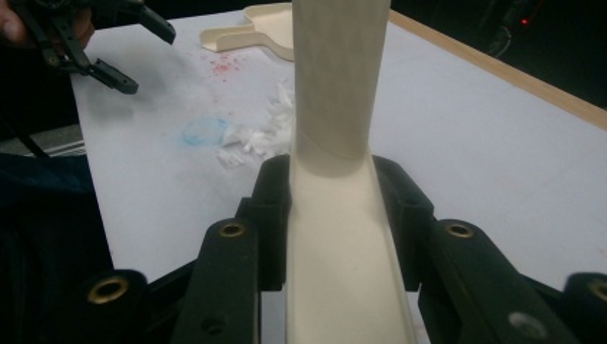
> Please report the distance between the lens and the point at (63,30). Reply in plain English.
The distance between the lens and the point at (63,30) is 11.1 in.
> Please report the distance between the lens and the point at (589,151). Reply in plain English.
The distance between the lens and the point at (589,151) is 12.8 in.
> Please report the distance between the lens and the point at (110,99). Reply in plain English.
The distance between the lens and the point at (110,99) is 13.3 in.
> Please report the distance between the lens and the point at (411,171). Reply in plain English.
The distance between the lens and the point at (411,171) is 11.3 in.
